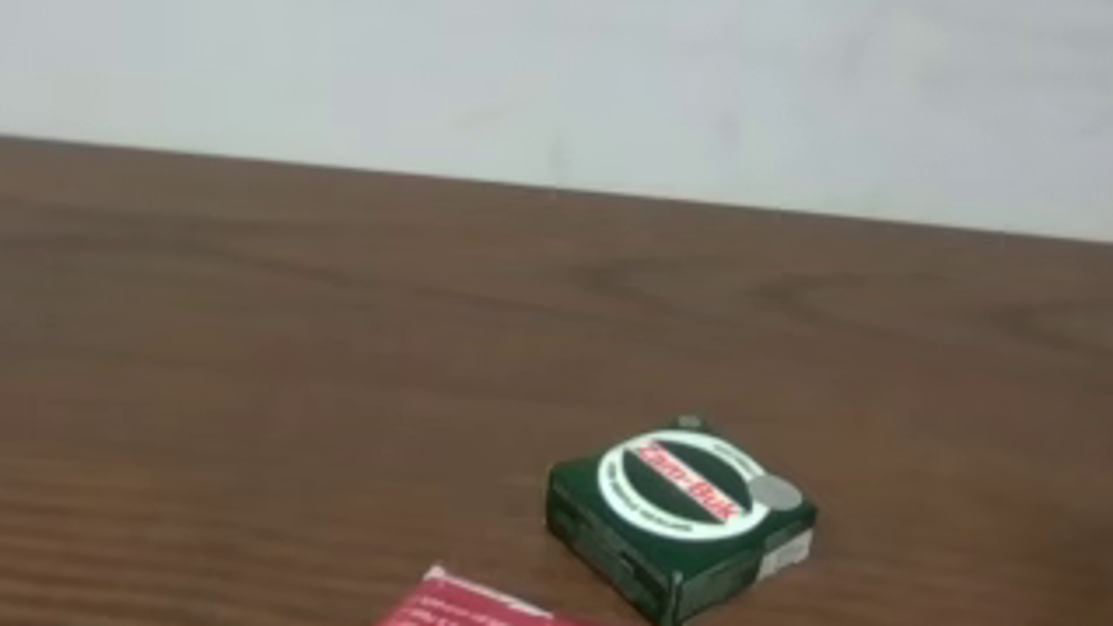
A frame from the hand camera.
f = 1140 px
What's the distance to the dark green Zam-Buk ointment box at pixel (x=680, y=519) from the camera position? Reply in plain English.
The depth of the dark green Zam-Buk ointment box at pixel (x=680, y=519) is 13.7 inches.
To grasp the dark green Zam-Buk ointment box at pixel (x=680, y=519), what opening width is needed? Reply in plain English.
From the image, the width of the dark green Zam-Buk ointment box at pixel (x=680, y=519) is estimated at 2.5 inches.
